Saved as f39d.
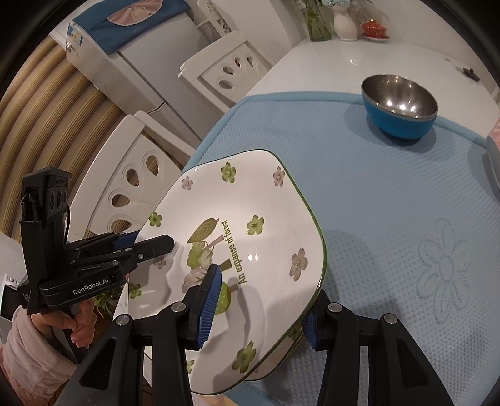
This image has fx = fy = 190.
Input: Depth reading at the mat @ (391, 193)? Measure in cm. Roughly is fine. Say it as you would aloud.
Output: sixteen centimetres
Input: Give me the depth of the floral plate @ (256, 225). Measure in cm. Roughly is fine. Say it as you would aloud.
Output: fourteen centimetres
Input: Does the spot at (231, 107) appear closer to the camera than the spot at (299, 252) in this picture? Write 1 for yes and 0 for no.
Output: 0
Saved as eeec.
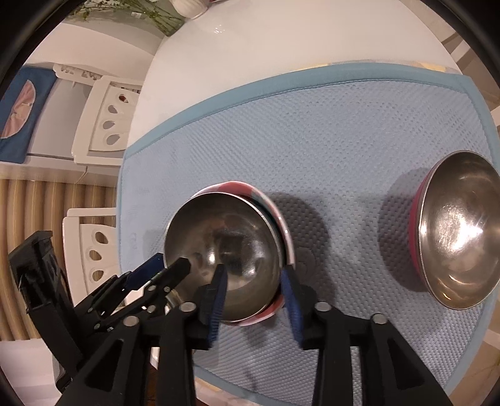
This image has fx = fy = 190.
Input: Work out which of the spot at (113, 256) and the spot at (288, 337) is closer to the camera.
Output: the spot at (288, 337)
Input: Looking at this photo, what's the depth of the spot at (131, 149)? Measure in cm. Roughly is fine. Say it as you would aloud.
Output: thirty-eight centimetres
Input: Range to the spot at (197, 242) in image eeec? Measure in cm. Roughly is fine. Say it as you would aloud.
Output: seventeen centimetres
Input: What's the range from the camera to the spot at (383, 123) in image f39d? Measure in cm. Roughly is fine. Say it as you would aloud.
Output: eighteen centimetres
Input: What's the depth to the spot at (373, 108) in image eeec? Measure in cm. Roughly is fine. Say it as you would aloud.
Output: fourteen centimetres
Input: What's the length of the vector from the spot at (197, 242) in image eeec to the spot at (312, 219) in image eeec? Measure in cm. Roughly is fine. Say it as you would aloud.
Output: eleven centimetres
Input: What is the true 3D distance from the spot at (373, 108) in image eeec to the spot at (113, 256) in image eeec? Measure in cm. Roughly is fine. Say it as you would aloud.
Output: sixty-seven centimetres
